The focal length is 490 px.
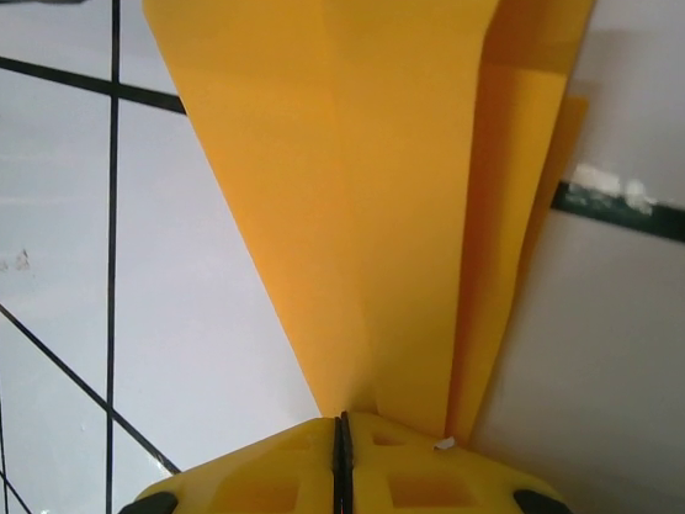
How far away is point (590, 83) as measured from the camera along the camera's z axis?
0.062 m

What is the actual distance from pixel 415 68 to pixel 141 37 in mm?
78

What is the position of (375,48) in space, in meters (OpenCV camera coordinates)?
(0.005, -0.032, 0.075)

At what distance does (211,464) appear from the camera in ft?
0.232

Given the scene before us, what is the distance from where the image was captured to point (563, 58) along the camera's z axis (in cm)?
6.1

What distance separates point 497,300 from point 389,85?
0.036 meters

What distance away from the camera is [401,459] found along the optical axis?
0.235 ft

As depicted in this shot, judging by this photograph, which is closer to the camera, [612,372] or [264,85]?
[612,372]

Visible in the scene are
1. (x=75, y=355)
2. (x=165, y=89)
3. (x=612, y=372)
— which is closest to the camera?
(x=612, y=372)

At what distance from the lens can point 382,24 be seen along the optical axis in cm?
7.3

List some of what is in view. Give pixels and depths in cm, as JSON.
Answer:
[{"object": "paper", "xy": [359, 184], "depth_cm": 8.0}]

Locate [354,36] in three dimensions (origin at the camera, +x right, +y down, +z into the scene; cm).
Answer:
(0.2, -3.5, 7.7)

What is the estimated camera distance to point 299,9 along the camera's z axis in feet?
0.276

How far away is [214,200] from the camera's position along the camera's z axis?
10.9 centimetres

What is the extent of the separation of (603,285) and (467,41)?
37mm

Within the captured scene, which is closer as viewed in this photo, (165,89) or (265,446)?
(265,446)

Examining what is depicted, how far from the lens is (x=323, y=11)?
0.081 m
